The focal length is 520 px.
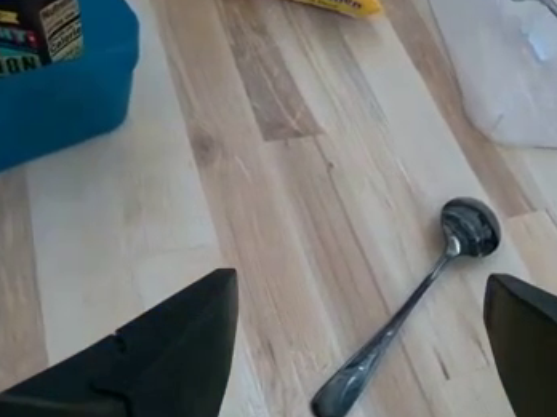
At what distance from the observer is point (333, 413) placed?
242 millimetres

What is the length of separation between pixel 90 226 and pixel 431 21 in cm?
30.4

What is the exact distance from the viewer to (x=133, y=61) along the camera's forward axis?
0.874ft

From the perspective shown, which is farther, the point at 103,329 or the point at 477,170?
the point at 477,170

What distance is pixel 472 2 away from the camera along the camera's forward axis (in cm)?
34.3

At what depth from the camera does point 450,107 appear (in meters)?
0.363

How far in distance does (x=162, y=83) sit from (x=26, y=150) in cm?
9.1

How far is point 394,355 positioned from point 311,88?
0.182 metres

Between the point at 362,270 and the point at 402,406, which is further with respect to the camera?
the point at 362,270

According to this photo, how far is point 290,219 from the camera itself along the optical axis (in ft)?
0.965

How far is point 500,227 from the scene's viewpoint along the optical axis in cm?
31.1

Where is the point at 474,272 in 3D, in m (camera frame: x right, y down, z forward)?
(0.115, 0.038, 0.297)

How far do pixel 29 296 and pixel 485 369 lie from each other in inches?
9.07

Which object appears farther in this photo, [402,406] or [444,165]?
[444,165]

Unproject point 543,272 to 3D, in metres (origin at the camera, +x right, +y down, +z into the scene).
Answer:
(0.162, 0.039, 0.305)

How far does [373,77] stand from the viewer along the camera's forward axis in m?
0.364

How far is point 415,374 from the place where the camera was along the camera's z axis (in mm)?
260

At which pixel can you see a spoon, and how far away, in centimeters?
(404, 307), 27.3 centimeters
